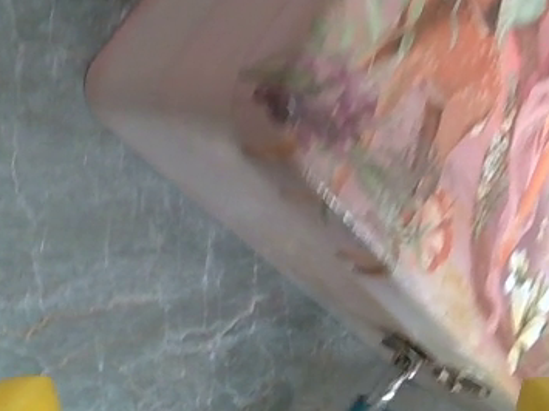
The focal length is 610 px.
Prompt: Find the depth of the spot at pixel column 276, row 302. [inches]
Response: Roughly 9.1in from the viewpoint.

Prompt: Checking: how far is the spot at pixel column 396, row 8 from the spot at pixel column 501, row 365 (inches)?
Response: About 4.4in, straight-line.

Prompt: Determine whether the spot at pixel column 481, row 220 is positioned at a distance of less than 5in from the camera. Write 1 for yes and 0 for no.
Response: 0

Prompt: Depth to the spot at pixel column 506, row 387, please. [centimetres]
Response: Roughly 18.1cm from the viewpoint.

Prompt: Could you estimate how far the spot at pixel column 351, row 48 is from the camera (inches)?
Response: 4.4in or so.

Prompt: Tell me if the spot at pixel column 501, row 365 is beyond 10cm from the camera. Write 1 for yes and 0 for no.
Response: 1

